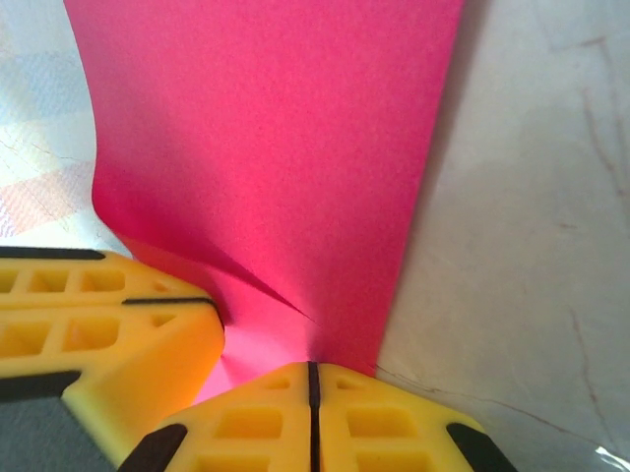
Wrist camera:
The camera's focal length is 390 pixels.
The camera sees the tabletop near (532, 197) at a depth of 0.045 m.
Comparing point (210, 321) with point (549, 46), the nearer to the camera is point (549, 46).
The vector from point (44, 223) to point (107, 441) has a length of 0.162 m.
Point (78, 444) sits 0.072 m from the camera.
